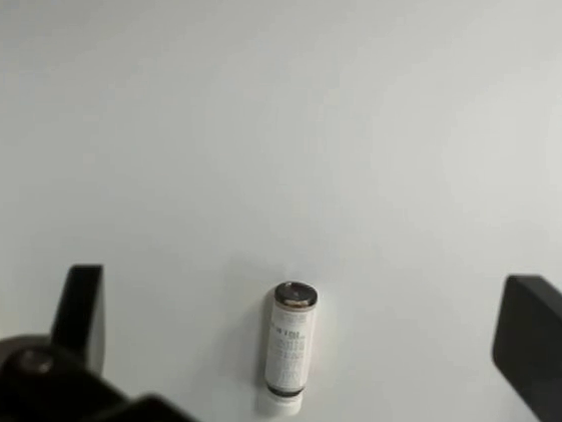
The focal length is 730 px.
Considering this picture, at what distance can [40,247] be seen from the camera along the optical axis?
0.413 metres

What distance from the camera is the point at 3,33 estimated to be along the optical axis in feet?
1.195

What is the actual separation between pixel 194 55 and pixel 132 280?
13.7 cm

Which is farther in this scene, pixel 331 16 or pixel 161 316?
pixel 161 316

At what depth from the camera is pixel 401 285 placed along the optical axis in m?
0.426

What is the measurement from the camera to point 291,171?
39.8cm

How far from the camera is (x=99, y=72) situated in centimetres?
37.4

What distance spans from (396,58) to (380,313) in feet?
0.478

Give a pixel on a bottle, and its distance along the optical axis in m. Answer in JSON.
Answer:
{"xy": [291, 351], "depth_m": 0.417}

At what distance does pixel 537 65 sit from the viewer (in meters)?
0.378

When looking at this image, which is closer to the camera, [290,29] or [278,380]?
[290,29]

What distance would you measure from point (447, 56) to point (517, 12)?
36mm

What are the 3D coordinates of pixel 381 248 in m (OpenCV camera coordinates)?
(0.054, 0.020, 0.417)

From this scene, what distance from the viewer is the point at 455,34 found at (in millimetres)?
371

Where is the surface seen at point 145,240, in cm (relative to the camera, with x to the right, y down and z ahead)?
(-7.7, 1.7, 41.3)

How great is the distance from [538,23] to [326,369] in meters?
0.220

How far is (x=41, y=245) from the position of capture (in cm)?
41.3
